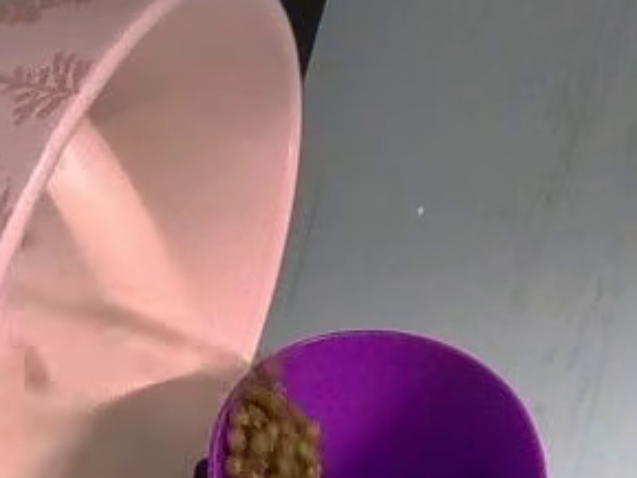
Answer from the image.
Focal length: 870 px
Which of point (411,360) and point (102,452) is the camera farther from? point (102,452)
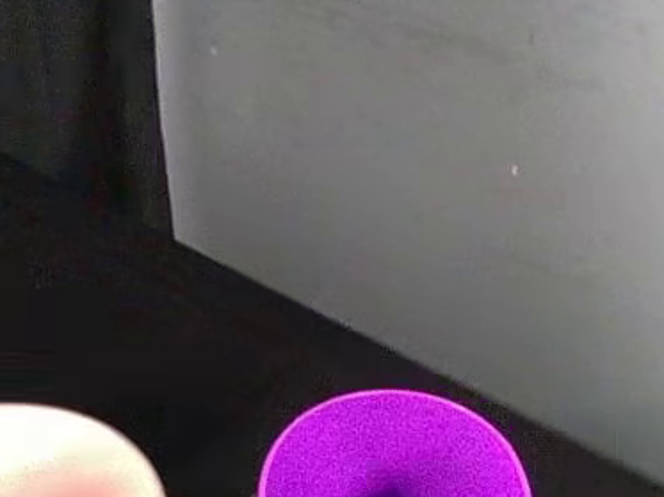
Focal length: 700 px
Which of point (627,310) and point (426,415) is the camera farther from? point (627,310)
